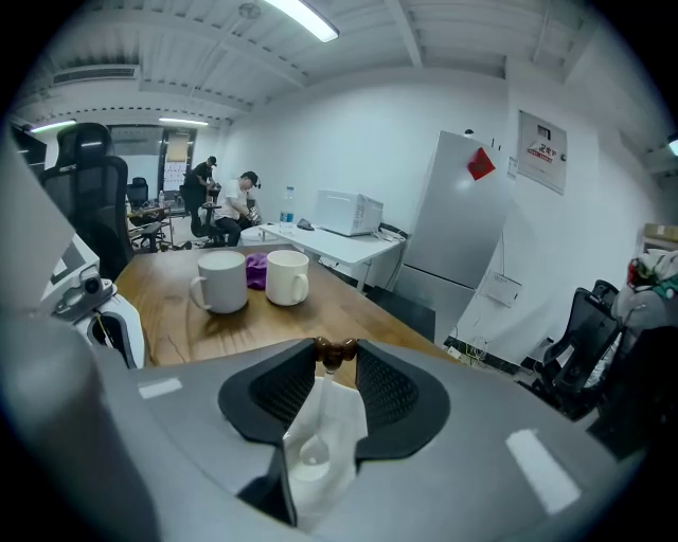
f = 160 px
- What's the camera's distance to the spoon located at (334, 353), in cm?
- roughly 10 centimetres
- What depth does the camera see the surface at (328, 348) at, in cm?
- roughly 10 centimetres
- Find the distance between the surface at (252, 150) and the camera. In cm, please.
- roughly 257 centimetres
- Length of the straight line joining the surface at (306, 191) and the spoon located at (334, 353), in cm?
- roughly 224 centimetres
